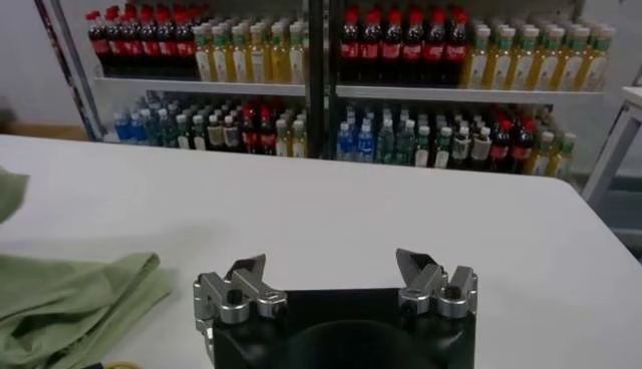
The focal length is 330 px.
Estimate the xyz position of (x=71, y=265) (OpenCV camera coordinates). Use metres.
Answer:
(-0.264, 0.080, 0.344)

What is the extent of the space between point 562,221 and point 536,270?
111 millimetres

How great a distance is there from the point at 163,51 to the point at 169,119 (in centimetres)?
27.5

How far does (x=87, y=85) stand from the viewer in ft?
6.783

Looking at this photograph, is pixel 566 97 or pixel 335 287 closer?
pixel 335 287

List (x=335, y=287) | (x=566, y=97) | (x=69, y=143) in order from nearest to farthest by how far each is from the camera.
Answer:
(x=335, y=287) → (x=69, y=143) → (x=566, y=97)

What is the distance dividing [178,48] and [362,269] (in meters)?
1.240

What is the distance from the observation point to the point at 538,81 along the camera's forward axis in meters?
1.101

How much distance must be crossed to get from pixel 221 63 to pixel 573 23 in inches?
50.99

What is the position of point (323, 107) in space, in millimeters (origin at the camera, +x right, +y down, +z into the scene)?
(-4, -287, 1184)

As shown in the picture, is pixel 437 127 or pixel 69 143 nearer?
pixel 69 143

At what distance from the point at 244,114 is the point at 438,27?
2.557ft

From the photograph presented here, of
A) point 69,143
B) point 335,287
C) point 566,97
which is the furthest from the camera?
point 566,97

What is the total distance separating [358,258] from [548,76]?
3.624 feet

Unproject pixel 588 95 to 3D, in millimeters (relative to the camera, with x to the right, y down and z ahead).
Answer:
(858, -301, 1072)

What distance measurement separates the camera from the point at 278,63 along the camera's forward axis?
4.024ft

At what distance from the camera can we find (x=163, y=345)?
276 millimetres

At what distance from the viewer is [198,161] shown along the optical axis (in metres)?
0.540

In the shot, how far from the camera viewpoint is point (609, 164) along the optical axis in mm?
994

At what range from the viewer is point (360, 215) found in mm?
425

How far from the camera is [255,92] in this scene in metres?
1.258

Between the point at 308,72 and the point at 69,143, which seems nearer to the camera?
the point at 69,143

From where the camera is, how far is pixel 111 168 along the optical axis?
0.521 m
